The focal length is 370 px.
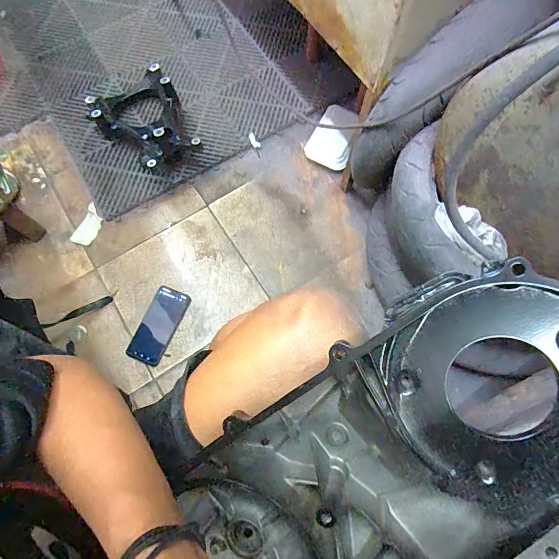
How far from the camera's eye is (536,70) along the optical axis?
30.1cm

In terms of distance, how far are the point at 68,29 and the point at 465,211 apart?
49.52 inches

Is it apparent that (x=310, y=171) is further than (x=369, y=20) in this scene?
Yes

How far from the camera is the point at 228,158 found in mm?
949

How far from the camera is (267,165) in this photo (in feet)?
3.10

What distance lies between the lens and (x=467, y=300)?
24.1 centimetres

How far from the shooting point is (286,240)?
0.88 metres

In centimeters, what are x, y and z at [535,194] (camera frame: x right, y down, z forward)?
(29.7, -9.9, 43.3)

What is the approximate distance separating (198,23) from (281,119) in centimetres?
43.1

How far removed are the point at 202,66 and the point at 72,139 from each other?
40.5 centimetres

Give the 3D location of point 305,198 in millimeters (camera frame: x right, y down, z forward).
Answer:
(63, -197, 906)

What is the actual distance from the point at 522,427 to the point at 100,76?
1.20m

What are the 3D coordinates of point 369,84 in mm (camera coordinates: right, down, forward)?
(152, -330, 631)

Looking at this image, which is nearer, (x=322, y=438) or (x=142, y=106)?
(x=322, y=438)

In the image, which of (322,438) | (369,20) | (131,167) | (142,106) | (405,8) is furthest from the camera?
(142,106)

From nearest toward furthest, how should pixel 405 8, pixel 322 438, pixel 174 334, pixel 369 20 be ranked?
pixel 322 438
pixel 405 8
pixel 369 20
pixel 174 334

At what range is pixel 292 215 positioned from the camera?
899mm

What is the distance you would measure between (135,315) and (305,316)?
59.1 cm

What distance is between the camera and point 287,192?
91.9 cm

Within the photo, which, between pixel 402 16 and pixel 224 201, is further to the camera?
pixel 224 201

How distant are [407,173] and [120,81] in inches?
33.44

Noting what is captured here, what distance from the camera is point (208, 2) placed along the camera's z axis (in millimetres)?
1123

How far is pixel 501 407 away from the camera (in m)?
0.24
